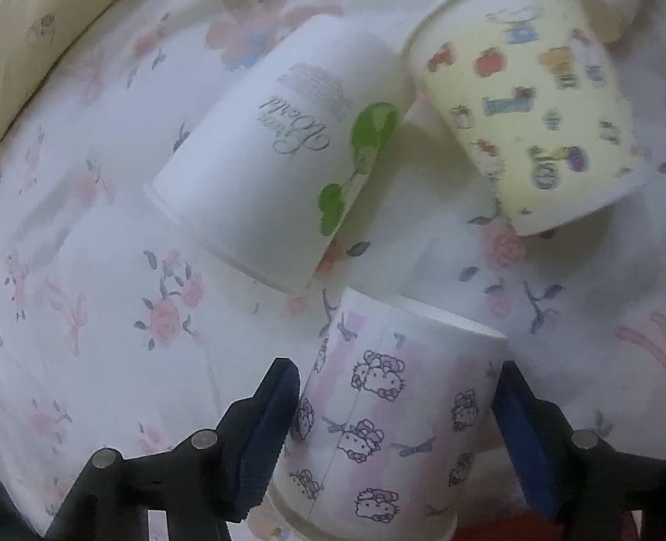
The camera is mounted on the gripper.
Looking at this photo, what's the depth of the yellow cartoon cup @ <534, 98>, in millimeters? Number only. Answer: 75
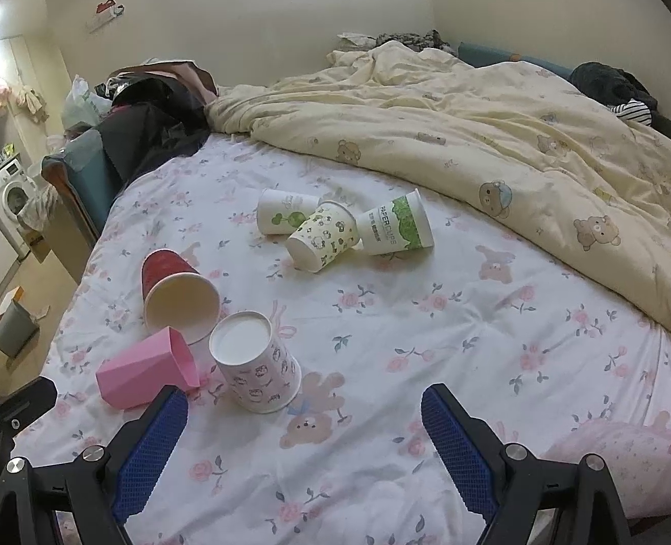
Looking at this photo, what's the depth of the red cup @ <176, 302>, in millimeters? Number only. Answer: 292
